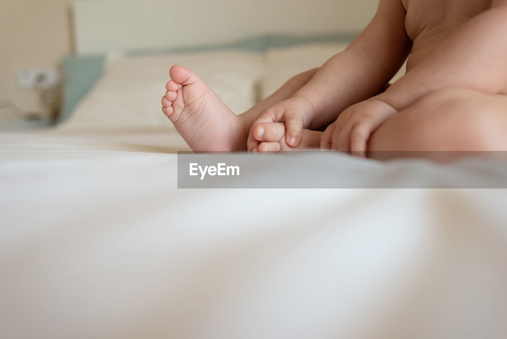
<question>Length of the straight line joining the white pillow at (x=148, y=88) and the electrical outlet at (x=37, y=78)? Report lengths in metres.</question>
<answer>0.75</answer>
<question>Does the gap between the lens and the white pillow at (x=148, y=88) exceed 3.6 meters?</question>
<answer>Nope</answer>
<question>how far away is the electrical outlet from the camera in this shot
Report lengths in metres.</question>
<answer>2.31</answer>
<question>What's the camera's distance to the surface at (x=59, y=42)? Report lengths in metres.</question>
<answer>2.29</answer>
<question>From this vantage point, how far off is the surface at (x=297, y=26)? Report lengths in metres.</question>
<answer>2.04</answer>
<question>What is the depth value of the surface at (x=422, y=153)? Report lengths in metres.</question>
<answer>0.76</answer>
